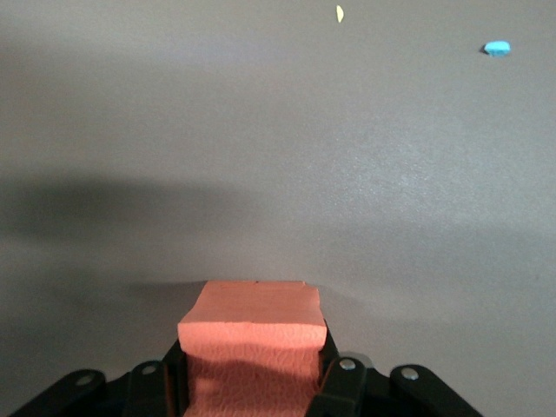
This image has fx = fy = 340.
Q: how far away is point (254,241) from the camera in this shot
Measure in centimeters.
A: 18.3
Q: Does the camera see the orange block at (253,334) at a greater distance than point (29,77)? Write 1 for yes and 0 for no.
A: 0
Q: Please verify whether the lens is less than 40 cm from point (400,135). Write 1 for yes and 0 for no.
A: 1
Q: How far does point (245,129) lie from the point of view of this shot? Measure in centimeters.
A: 18.0
